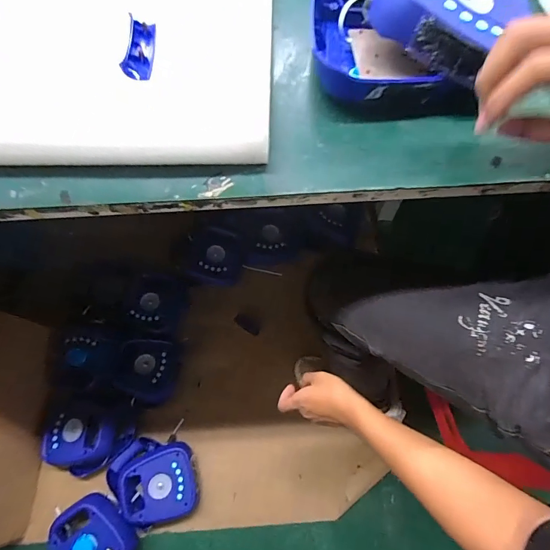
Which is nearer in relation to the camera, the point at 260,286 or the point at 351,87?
the point at 351,87

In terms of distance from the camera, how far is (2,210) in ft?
1.224

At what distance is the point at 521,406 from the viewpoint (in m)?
0.396

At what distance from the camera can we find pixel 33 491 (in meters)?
0.895

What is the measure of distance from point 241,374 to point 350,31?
831 mm

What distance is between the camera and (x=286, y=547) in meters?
0.855

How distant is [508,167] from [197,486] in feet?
3.050

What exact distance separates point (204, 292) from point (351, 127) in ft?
2.551

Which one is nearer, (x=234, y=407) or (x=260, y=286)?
(x=234, y=407)

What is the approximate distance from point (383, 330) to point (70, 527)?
892mm

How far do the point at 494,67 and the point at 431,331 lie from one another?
29.4 cm

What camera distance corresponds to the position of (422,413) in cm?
80.7

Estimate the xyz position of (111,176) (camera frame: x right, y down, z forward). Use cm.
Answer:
(-16.4, -9.9, 38.2)

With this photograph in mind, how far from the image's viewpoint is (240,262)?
3.620 ft

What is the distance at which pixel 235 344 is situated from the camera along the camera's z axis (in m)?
1.040

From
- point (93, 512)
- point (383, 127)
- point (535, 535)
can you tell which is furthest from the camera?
point (93, 512)

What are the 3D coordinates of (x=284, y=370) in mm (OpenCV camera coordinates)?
(28, 266, 1007)

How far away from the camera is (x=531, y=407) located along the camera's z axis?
0.389 metres

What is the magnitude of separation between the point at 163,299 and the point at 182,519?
0.558m

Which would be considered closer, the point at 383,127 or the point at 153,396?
the point at 383,127

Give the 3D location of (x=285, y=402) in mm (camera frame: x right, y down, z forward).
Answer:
(18, 212, 599)

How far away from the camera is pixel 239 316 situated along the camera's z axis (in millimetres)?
1071

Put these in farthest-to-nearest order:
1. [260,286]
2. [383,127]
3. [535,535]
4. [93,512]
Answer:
[260,286] > [93,512] > [383,127] > [535,535]
